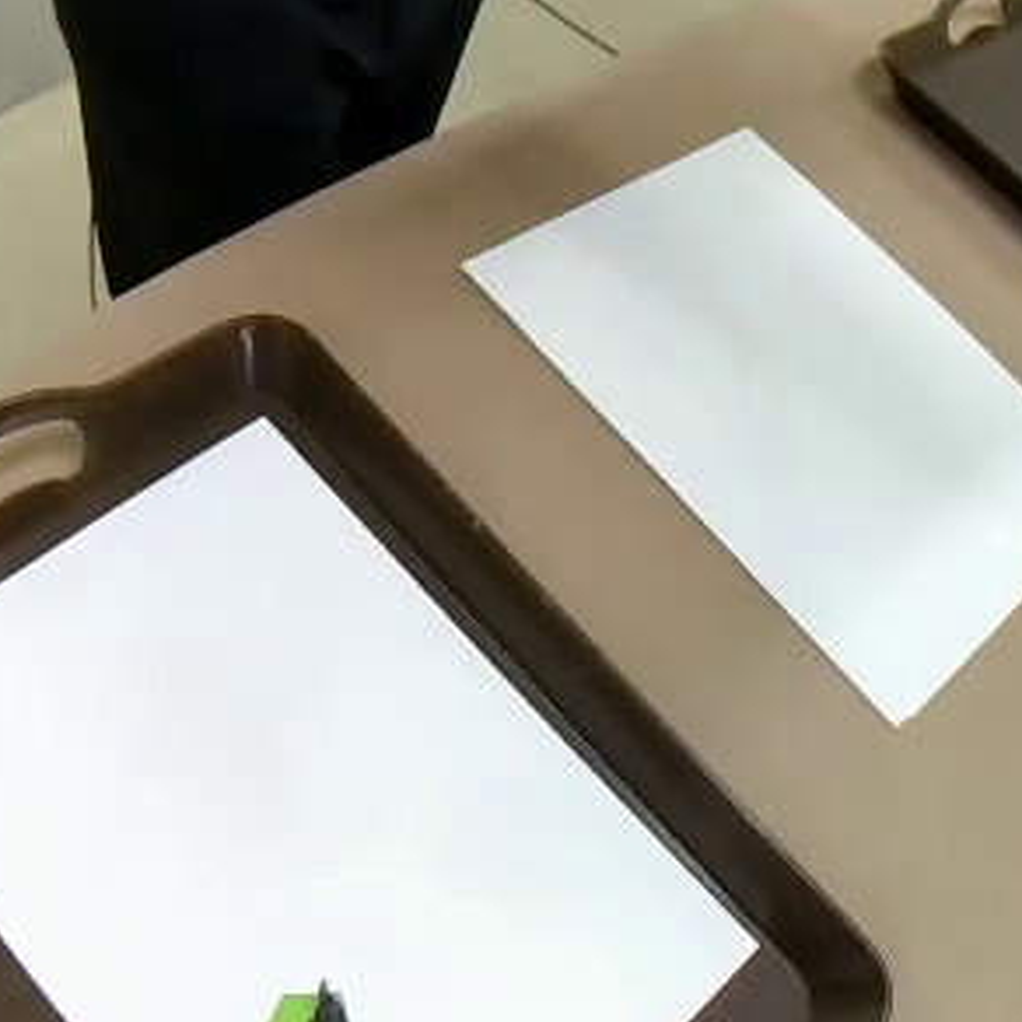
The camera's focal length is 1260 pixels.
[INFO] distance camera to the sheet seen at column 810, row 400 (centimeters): 61.2
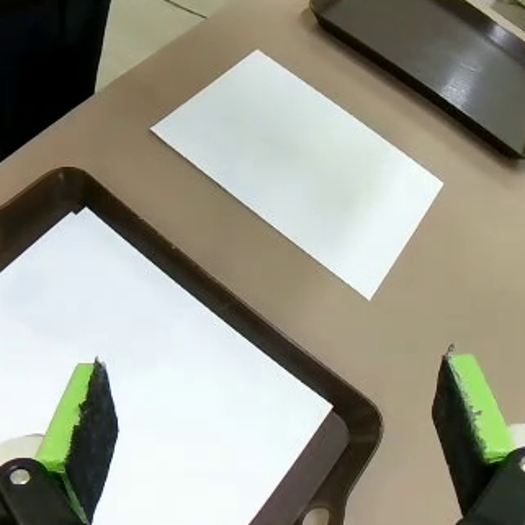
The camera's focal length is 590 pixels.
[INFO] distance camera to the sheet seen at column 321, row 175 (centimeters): 66.3
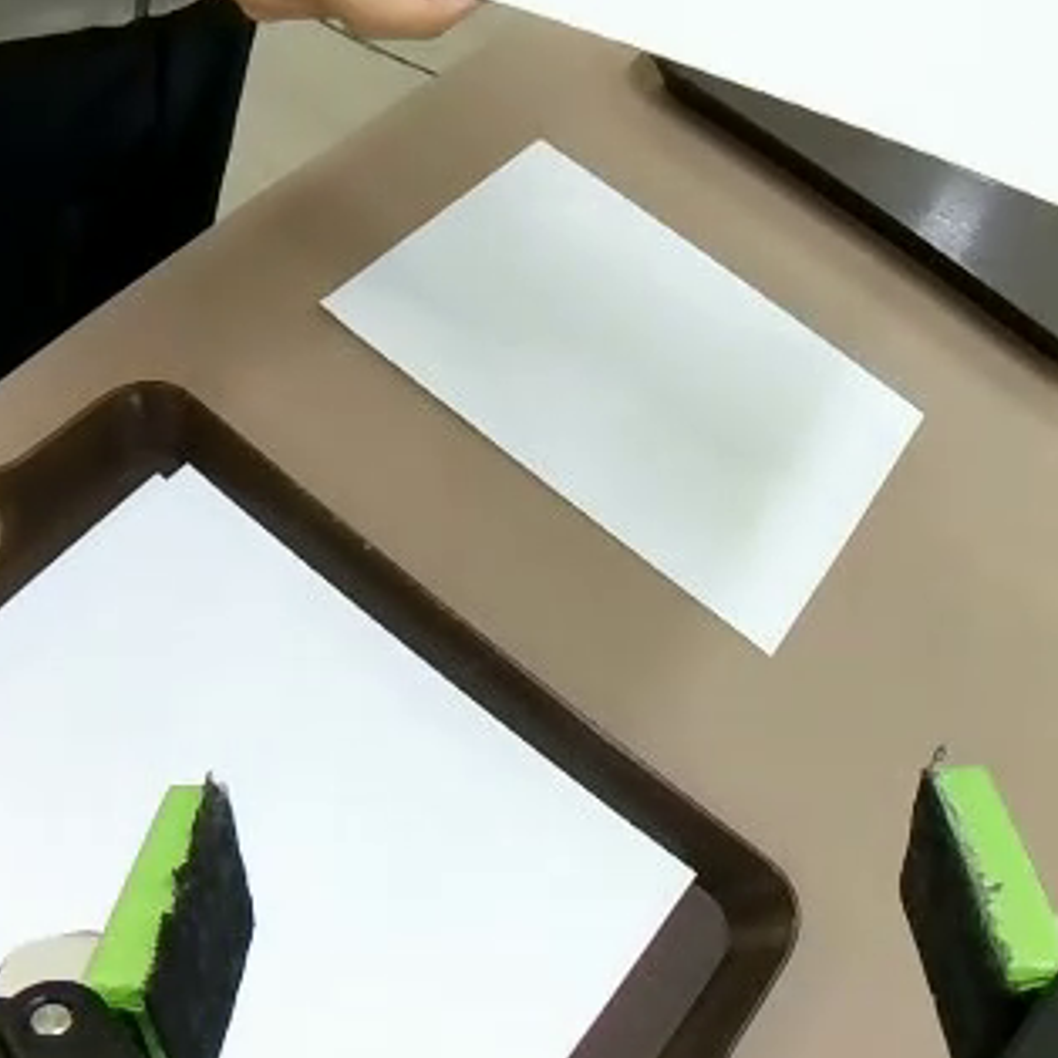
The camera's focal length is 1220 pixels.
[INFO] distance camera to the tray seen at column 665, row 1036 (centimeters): 45.7
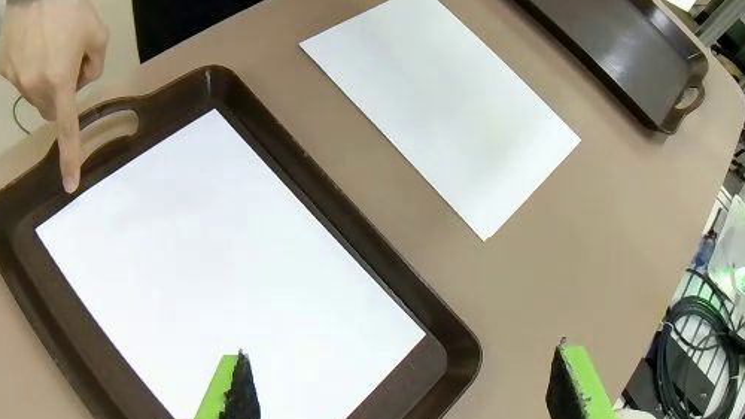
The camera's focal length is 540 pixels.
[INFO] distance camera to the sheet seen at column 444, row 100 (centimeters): 61.0
